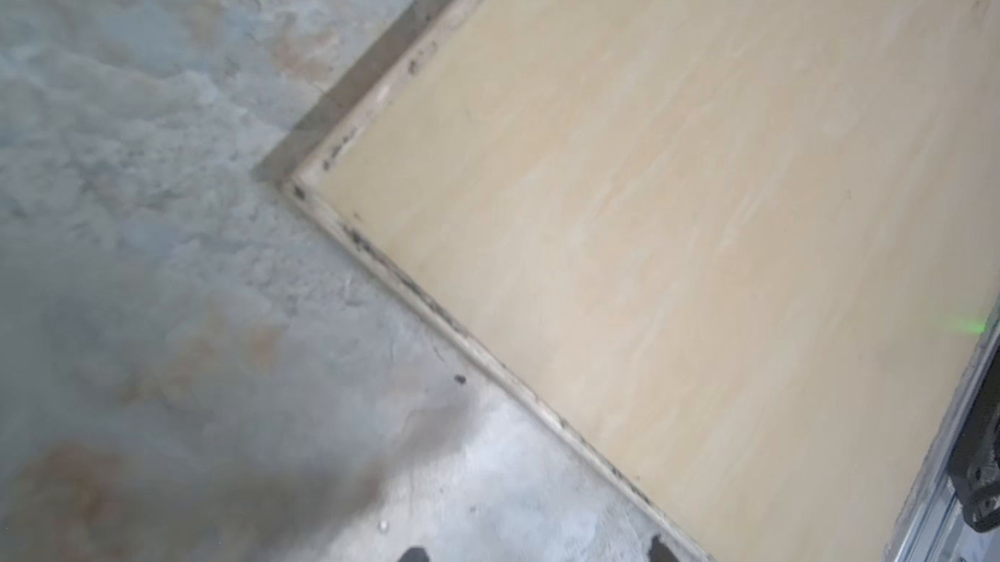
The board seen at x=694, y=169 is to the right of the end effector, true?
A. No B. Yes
B
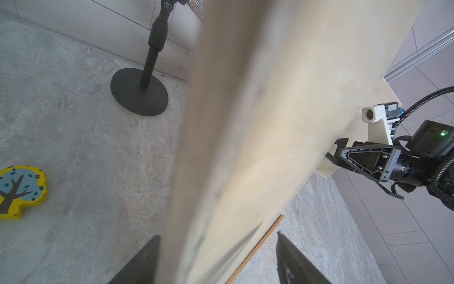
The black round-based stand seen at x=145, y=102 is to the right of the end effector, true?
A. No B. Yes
A
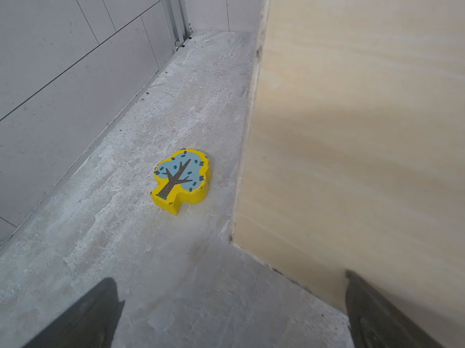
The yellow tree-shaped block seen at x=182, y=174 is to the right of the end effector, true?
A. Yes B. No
B
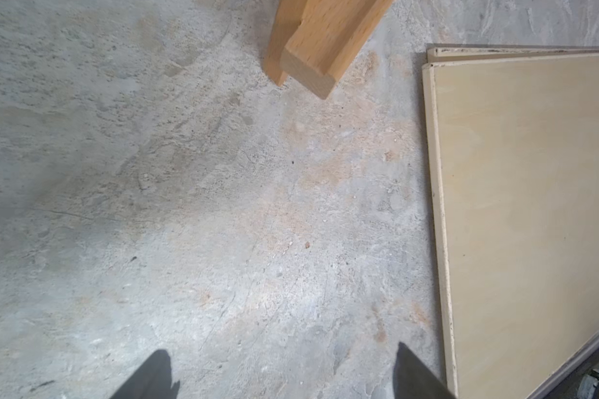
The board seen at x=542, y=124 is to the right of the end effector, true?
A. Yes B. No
A
